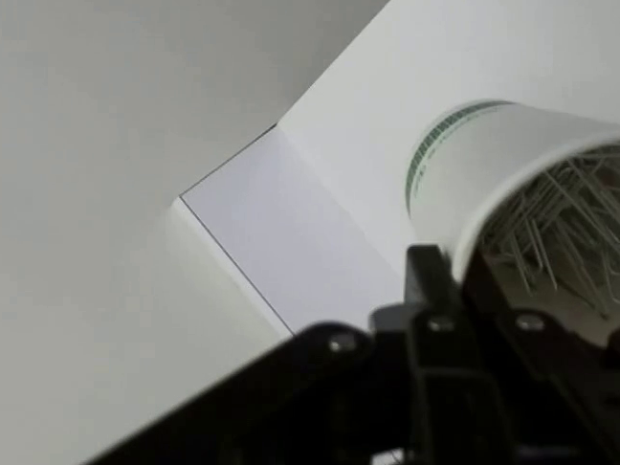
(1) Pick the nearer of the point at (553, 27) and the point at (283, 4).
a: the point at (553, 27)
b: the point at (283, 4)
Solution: a
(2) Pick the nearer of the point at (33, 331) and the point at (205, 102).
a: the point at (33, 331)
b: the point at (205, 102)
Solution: a
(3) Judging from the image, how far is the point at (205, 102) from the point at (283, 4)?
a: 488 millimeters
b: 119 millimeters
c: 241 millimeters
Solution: b
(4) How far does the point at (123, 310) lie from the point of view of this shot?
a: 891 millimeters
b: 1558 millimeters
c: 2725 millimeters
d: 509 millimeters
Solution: d
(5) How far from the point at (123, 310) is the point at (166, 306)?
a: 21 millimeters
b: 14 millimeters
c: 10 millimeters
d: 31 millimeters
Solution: d
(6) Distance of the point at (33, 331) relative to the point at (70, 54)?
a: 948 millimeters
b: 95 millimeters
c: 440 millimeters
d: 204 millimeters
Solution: d
